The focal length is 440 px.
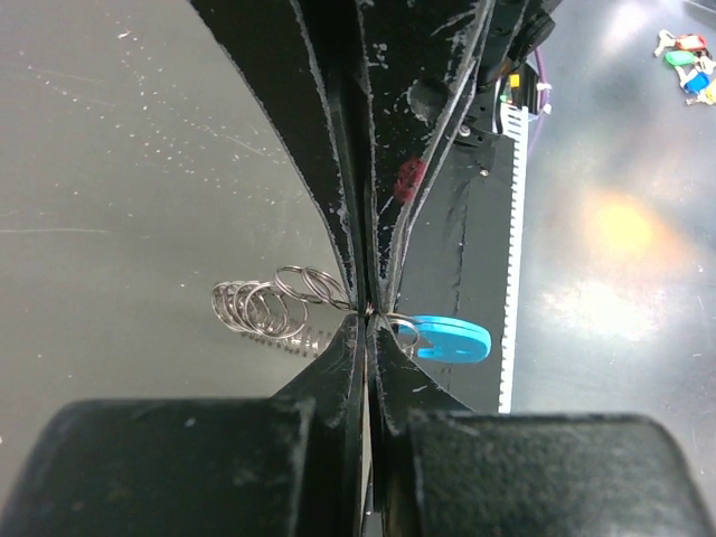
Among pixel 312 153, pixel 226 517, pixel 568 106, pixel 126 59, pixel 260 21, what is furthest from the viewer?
pixel 568 106

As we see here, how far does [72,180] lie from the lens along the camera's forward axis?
0.377 meters

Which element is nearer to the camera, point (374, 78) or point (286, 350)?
point (374, 78)

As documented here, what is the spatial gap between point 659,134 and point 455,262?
359mm

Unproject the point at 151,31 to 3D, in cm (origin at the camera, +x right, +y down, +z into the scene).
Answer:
(-21.1, -23.6, 43.0)

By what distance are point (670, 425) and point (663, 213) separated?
0.252 m

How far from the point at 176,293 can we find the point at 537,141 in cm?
42.8

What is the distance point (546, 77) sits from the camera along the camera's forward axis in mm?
542

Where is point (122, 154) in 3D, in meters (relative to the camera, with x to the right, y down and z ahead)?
(-0.219, -0.104, 0.393)

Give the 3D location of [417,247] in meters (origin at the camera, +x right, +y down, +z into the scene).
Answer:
(0.055, -0.022, 0.442)

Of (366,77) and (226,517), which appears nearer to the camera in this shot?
(226,517)

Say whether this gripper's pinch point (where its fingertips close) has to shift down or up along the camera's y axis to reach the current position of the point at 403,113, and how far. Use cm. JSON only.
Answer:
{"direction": "up", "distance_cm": 4.9}

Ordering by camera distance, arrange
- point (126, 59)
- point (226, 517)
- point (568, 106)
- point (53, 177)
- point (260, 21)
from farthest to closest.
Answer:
point (568, 106)
point (126, 59)
point (53, 177)
point (260, 21)
point (226, 517)

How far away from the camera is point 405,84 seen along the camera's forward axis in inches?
3.07

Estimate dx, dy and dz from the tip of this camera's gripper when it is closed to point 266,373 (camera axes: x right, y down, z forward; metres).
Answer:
(-0.085, 0.071, 0.230)

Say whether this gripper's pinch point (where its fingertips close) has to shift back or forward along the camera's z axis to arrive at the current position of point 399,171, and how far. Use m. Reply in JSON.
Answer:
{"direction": "back", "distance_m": 0.053}

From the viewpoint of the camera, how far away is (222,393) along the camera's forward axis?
0.367 meters

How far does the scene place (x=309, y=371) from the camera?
0.094m

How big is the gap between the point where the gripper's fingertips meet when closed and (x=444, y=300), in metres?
0.296

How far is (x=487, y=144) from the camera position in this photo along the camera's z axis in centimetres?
48.6

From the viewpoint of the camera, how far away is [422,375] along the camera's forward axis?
0.300ft

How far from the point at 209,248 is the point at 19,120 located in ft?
0.651

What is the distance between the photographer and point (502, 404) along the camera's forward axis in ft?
1.381

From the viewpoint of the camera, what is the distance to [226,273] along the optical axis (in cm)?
39.1

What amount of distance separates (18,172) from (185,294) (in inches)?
6.86

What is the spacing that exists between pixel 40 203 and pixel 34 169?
3.1cm
